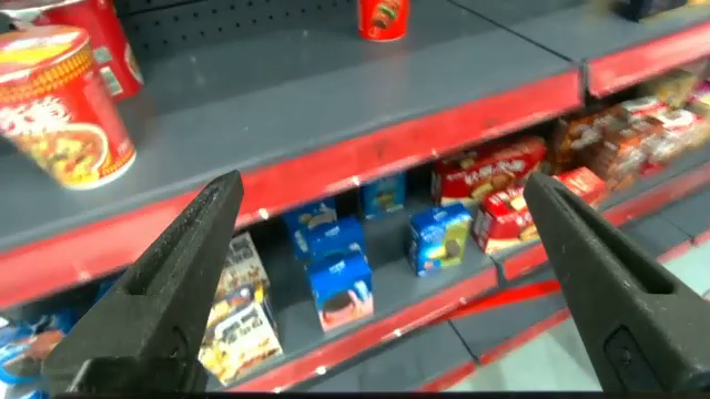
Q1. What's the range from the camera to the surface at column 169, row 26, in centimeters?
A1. approx. 46.4 centimeters

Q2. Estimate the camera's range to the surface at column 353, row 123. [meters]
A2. approx. 0.345 meters

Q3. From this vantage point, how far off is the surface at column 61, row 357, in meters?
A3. approx. 0.065 meters

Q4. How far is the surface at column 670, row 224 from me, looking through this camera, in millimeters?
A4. approx. 1157 millimeters

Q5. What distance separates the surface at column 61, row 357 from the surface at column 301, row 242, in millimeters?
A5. approx. 635 millimeters

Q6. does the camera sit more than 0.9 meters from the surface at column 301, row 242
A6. no

